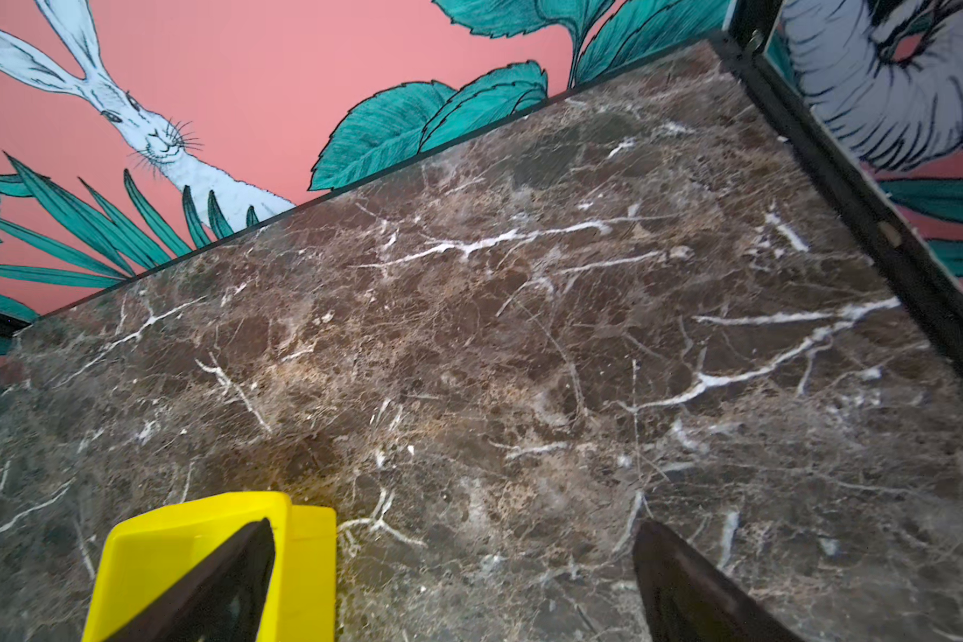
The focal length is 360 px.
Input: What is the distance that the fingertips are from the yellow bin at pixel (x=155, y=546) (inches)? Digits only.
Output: 14.0
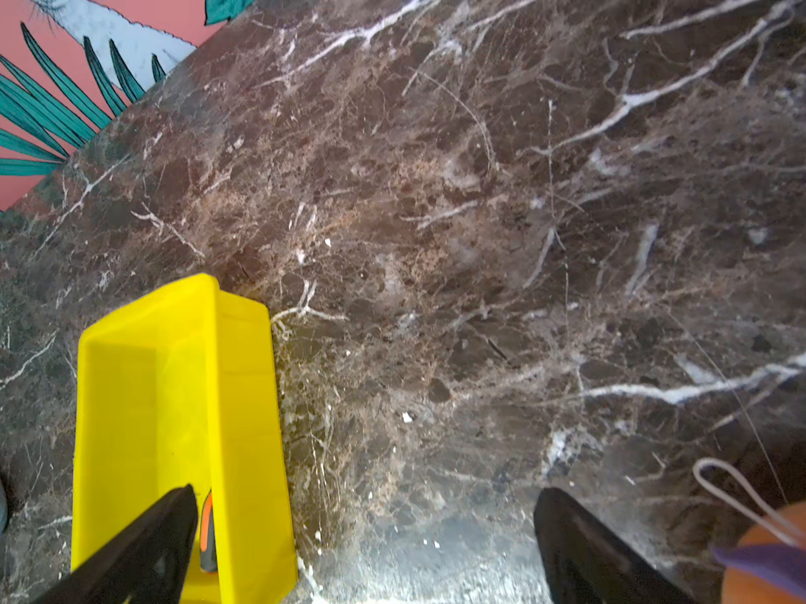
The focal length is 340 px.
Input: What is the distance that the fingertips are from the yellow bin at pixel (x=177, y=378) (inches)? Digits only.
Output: 12.9
